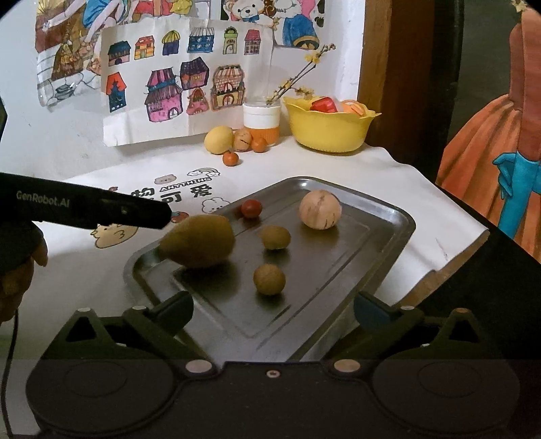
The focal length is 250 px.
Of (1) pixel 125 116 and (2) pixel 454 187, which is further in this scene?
(2) pixel 454 187

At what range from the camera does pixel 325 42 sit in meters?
0.49

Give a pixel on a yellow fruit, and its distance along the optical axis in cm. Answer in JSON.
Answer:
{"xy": [219, 139], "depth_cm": 46.0}

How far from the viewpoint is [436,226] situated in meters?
0.32

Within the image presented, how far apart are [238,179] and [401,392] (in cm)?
38.4

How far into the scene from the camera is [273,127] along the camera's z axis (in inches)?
19.61

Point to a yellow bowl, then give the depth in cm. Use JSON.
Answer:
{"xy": [329, 130], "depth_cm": 45.2}

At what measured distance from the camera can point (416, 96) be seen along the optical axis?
53.6 cm

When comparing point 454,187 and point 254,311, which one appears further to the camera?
point 454,187

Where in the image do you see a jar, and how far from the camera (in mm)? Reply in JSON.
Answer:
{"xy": [262, 123], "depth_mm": 486}

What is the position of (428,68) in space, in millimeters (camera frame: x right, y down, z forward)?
(434, -454, 493)

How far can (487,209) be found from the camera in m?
0.50

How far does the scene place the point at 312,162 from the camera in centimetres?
47.2

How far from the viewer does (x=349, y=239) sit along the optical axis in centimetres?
27.4

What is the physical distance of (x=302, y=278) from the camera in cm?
22.7

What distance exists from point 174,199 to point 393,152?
22.64 inches

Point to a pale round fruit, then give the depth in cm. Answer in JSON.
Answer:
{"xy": [319, 209], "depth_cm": 26.9}

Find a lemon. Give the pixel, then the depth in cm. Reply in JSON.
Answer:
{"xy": [275, 237], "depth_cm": 24.9}

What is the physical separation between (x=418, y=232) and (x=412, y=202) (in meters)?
0.09

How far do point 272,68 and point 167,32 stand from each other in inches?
9.80

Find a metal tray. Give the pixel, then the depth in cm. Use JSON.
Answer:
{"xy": [378, 236], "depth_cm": 27.7}

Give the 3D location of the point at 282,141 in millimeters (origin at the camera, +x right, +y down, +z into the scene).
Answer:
(22, -207, 560)

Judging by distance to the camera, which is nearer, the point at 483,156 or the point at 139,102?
the point at 139,102
